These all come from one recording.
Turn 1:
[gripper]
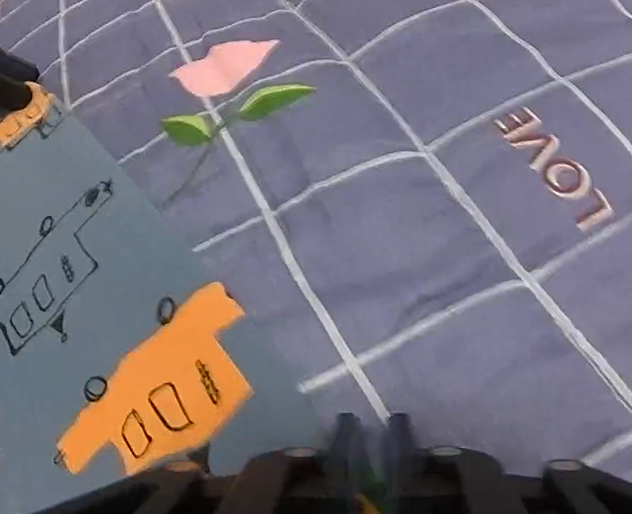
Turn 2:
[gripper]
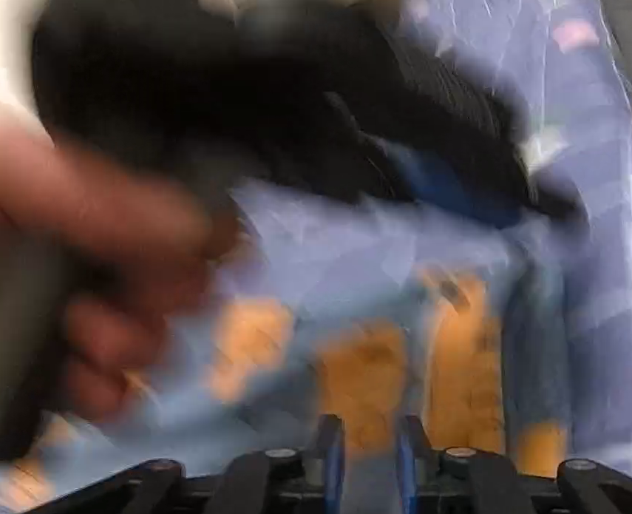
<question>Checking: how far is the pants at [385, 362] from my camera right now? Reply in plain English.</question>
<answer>That's 248mm.</answer>
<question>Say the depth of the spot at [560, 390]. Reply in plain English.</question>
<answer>About 182mm from the camera.</answer>
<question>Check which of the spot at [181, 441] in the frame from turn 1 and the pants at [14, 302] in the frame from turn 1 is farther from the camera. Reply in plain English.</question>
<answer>The more distant is the pants at [14, 302] in the frame from turn 1.</answer>
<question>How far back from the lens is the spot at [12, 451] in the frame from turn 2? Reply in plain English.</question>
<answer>Close to 130mm.</answer>
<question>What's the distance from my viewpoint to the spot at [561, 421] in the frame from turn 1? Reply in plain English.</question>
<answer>Close to 143mm.</answer>
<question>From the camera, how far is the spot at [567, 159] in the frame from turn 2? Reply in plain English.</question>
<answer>The camera is 301mm from the spot at [567, 159] in the frame from turn 2.</answer>
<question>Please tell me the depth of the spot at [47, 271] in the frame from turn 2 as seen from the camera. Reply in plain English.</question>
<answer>Close to 133mm.</answer>
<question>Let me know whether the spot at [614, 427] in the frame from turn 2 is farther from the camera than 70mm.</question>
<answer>Yes</answer>
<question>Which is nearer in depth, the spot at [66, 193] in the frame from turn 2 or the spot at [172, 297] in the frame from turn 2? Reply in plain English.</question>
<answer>It's the spot at [66, 193] in the frame from turn 2.</answer>
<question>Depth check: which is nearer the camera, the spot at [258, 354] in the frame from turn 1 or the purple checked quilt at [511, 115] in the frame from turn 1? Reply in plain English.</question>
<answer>The spot at [258, 354] in the frame from turn 1 sits closer.</answer>
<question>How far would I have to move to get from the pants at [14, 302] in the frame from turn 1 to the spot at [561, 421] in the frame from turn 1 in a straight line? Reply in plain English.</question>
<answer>That's roughly 217mm.</answer>
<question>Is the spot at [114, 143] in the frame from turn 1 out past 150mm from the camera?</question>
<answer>Yes</answer>
